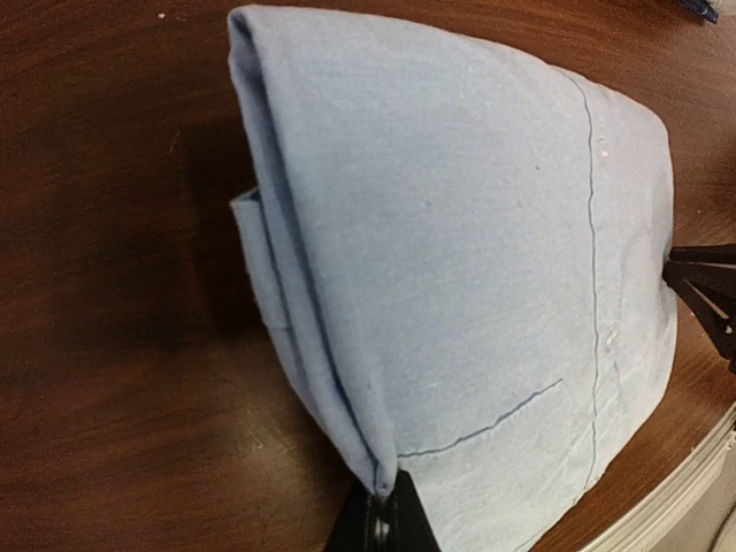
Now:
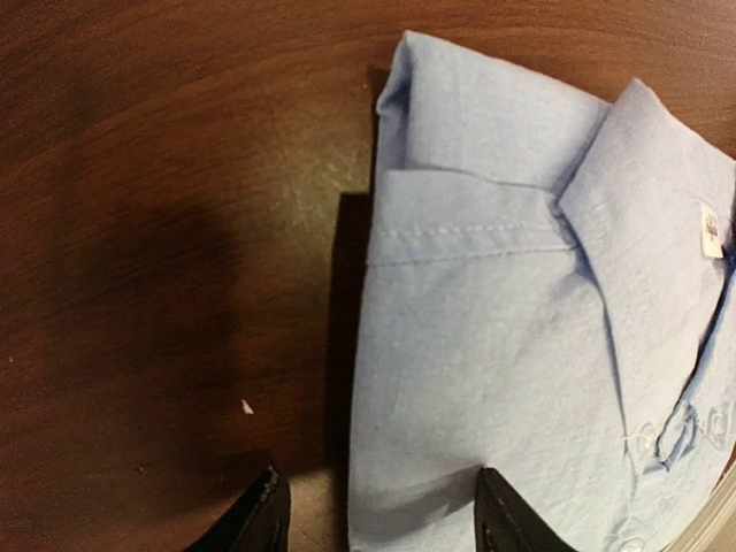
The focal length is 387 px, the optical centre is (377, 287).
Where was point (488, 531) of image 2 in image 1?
on the gripper
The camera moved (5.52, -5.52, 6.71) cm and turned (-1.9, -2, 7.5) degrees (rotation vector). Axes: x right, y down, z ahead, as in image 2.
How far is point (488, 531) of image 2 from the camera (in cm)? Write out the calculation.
In image 1: it moves with the camera, so can't triangulate
Depth: about 7.8 cm
